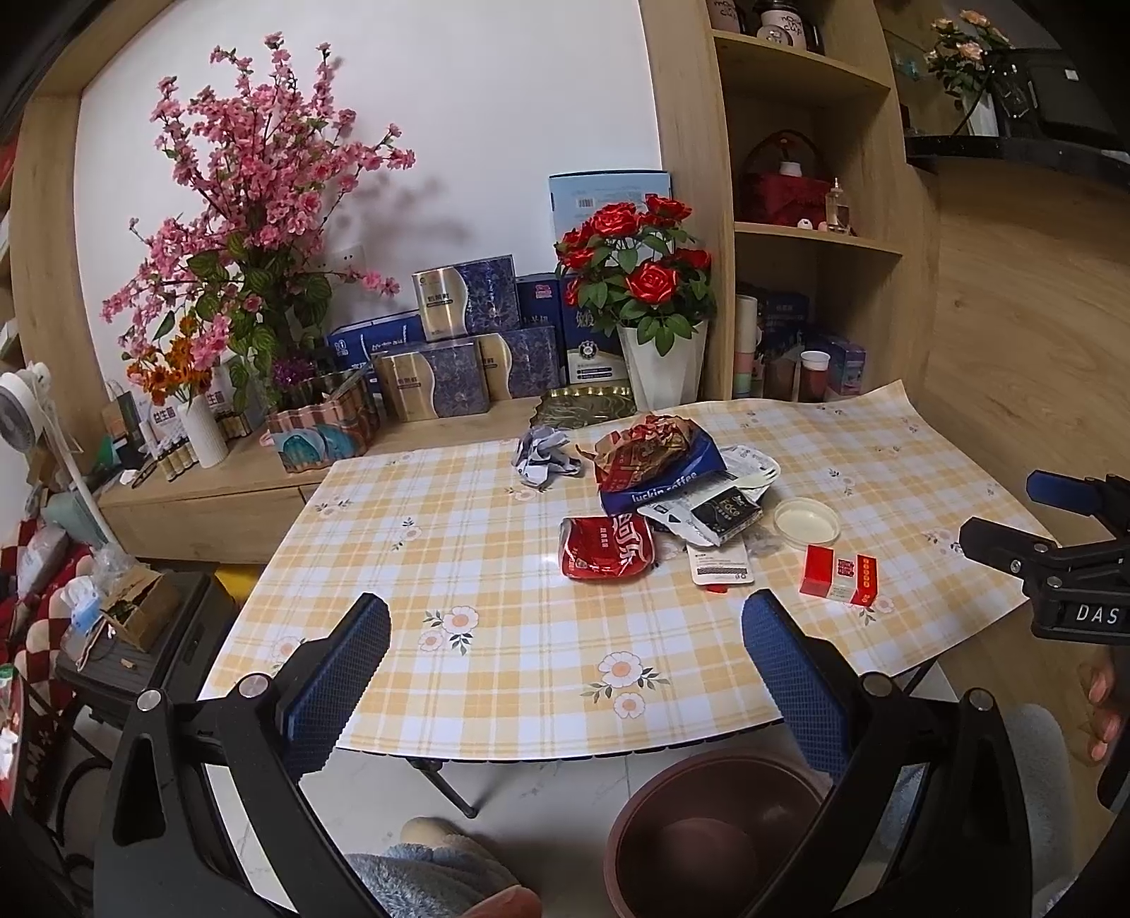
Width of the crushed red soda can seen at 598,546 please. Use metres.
Somewhere near 0.097 m.

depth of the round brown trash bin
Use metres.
The camera is 0.435 m from the round brown trash bin.

